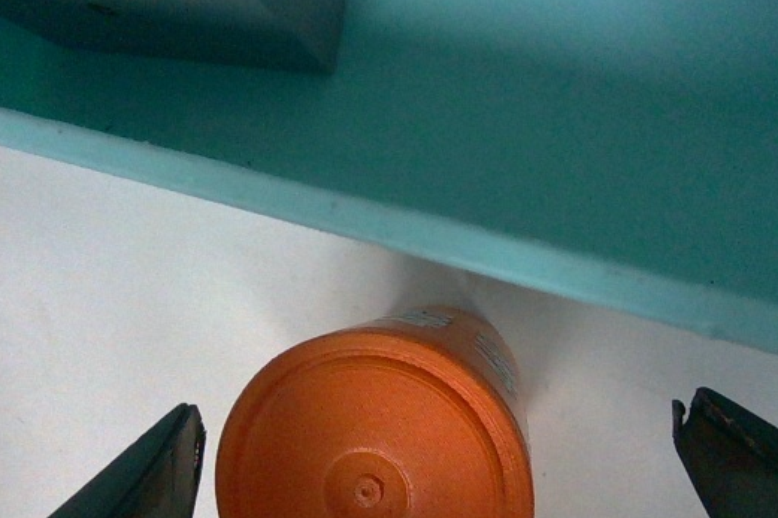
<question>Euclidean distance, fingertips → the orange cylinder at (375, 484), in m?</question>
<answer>About 0.018 m</answer>
